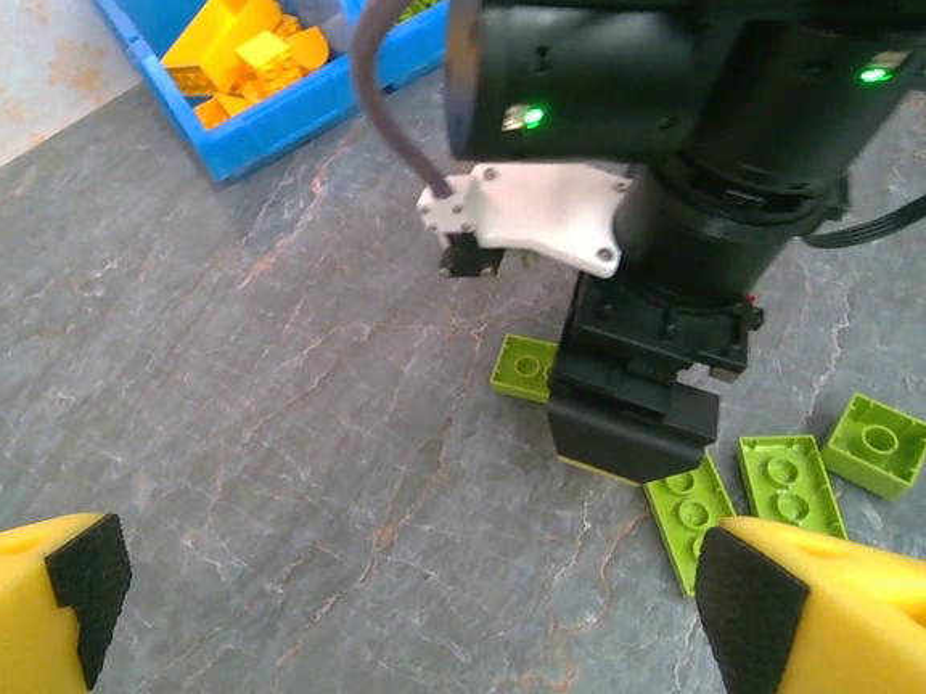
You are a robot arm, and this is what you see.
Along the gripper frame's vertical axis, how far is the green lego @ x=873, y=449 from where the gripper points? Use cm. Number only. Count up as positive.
-10.4
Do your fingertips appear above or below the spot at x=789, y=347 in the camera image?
Below
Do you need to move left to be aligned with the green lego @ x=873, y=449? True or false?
False
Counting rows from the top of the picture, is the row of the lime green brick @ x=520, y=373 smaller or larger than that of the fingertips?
Smaller
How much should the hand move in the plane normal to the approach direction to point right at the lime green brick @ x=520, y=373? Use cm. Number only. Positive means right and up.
[+5.7, -10.4]
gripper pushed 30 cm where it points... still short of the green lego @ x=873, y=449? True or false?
False
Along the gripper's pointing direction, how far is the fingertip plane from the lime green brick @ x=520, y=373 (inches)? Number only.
8.6
